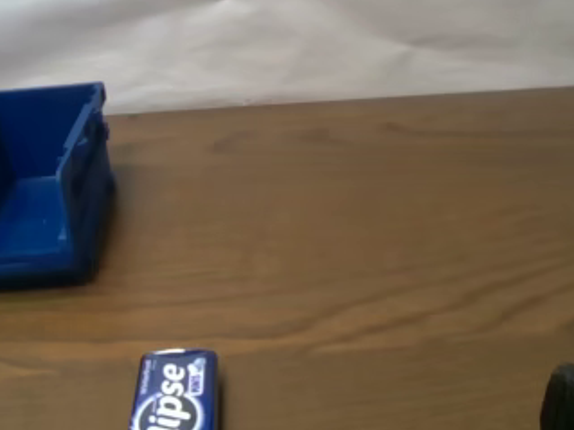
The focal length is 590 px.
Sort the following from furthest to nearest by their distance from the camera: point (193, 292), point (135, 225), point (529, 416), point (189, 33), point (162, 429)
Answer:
1. point (189, 33)
2. point (135, 225)
3. point (193, 292)
4. point (529, 416)
5. point (162, 429)

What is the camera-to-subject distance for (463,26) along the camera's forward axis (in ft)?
1.94

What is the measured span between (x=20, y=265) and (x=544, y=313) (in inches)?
12.44

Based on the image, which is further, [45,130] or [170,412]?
[45,130]

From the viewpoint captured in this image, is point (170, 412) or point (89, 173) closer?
point (170, 412)

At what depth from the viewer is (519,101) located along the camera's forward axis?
2.009 feet

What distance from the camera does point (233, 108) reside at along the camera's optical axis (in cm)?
61.9

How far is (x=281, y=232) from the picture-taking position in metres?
0.43

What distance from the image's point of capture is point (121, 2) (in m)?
0.55

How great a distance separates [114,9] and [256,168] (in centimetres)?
21.3

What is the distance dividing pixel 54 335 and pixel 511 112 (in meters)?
0.47

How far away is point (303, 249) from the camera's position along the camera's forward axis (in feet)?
1.34

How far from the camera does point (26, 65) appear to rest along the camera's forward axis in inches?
22.52

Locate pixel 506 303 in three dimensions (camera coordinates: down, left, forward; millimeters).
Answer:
(52, -131, 360)

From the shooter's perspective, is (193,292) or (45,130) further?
(45,130)

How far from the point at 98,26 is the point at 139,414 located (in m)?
0.41

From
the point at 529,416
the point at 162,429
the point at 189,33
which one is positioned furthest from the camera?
the point at 189,33

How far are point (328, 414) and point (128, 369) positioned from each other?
0.11 metres

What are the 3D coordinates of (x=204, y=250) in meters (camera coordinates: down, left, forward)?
(0.025, 0.058, 0.410)

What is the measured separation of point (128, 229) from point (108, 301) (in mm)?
80

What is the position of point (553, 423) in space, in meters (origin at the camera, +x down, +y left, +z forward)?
(0.034, -0.043, 0.099)

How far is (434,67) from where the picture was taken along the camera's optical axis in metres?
0.61

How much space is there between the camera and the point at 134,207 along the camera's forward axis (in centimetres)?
46.0
